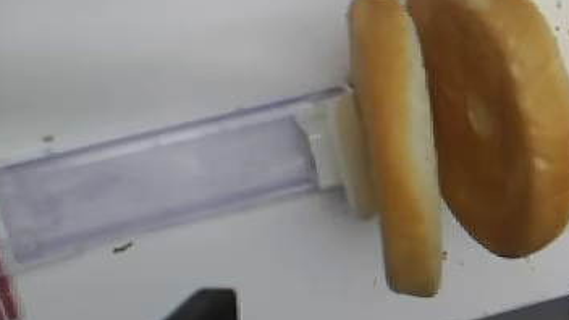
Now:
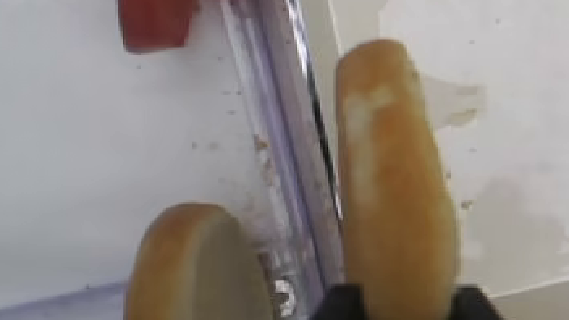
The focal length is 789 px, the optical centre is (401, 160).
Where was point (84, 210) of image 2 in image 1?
[240, 34]
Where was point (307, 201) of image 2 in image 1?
hidden
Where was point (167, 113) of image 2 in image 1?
out of view
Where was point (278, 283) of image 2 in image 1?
hidden
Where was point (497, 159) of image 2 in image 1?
out of view
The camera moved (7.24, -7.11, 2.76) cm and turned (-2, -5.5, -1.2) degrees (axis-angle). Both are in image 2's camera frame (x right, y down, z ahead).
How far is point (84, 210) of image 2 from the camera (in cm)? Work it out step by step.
Same point in image 1: (240, 34)
Lens distortion: small
Without the rotation = (240, 34) rotated by (2, 5.5, 1.2) degrees = (320, 5)
Disparity in x = 320 − 84 = 236 px
Pixels from centre = 320 − 401 = -81 px
Depth = (focal length × move right − pixels from centre × move ahead) ÷ disparity = (789 × 7.24 − (-81) × 2.76) ÷ 236 = (5712.36 − (-223.56)) ÷ 236 = 5935.92 ÷ 236 = 25.2 cm
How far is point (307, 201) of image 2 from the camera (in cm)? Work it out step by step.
Same point in image 1: hidden, so can't triangulate
Depth by eye ≈ 26.0 cm
